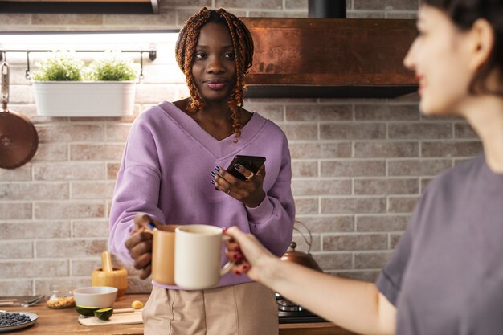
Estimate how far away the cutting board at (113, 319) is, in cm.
227.9
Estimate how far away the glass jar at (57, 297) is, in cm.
254.3
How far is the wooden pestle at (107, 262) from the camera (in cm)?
261.1
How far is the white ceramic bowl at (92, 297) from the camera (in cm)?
235.9
